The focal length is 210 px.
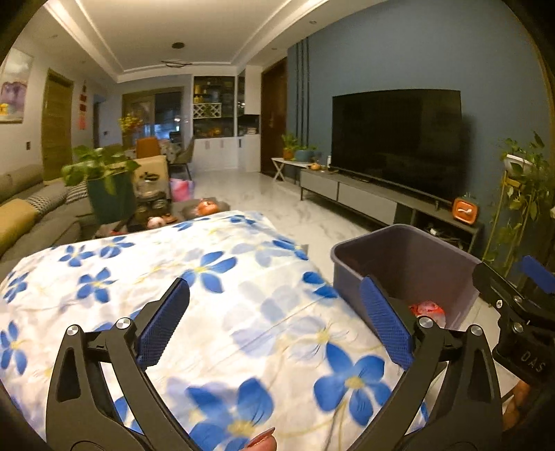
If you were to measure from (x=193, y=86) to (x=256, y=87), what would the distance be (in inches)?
58.50

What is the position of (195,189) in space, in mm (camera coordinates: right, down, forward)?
(-1232, -490, 3081)

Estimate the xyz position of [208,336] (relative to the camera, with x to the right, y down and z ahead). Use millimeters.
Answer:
(-73, 124, 196)

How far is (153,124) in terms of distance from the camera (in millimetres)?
3839

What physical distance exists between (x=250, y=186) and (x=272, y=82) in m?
2.239

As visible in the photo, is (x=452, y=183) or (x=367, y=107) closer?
(x=452, y=183)

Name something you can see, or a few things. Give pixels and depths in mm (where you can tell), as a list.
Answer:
- sofa (31, 215)
- potted plant (108, 187): 426 mm
- cluttered coffee table (156, 205): 862 mm

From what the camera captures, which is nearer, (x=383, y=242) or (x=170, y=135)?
(x=383, y=242)

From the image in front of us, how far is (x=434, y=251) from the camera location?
0.326m

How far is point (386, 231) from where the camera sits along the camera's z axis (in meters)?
0.376

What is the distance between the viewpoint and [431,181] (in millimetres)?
1235

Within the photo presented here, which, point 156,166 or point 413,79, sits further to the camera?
point 156,166

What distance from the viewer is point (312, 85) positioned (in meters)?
2.456

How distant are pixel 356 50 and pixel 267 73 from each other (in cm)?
252.9

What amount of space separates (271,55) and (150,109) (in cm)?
288.8

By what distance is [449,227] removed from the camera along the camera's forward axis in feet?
3.748

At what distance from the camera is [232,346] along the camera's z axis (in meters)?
0.185

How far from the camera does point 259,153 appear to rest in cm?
444.2
